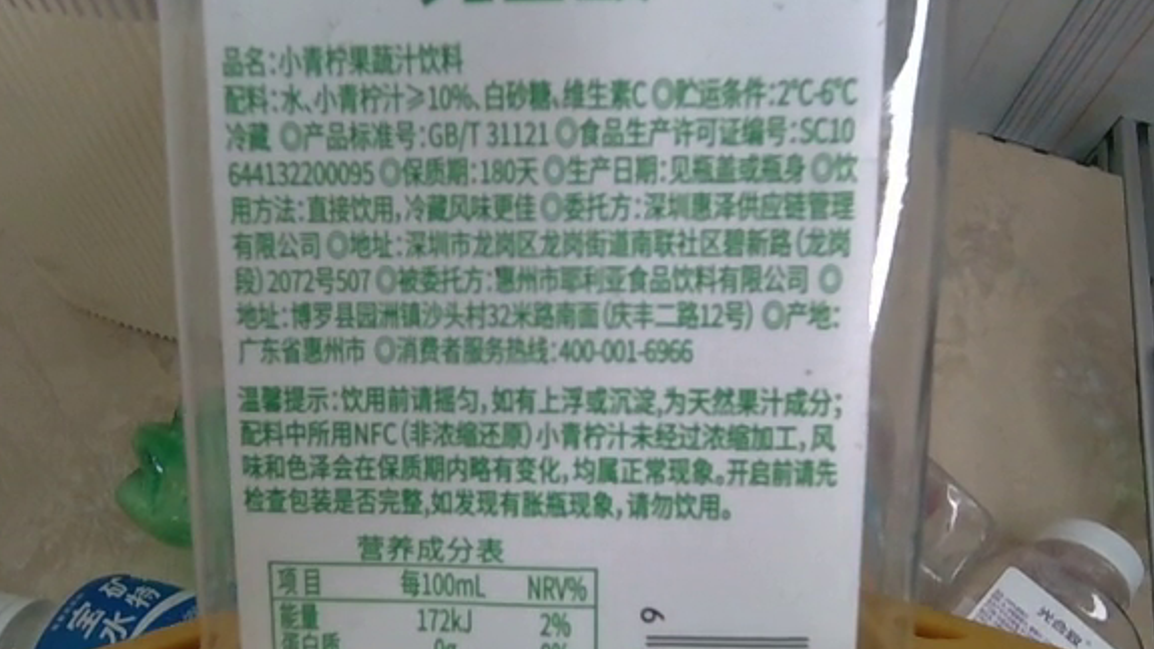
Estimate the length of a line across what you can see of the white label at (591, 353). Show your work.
Real span ≈ 5.0 cm
Opposite edges: (225, 353), (866, 353)
Span in the image = 866 − 225 = 641 px
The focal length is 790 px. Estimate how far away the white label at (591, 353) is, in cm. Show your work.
Depth = focal length × real span ÷ span in the image = 790 × 5.0 ÷ 641 = 6.2 cm
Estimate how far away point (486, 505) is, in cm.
6.2
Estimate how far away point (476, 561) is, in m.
0.06
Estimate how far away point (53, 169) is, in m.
0.30
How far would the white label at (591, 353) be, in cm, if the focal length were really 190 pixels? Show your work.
Depth = focal length × real span ÷ span in the image = 190 × 5.0 ÷ 641 = 1.5 cm
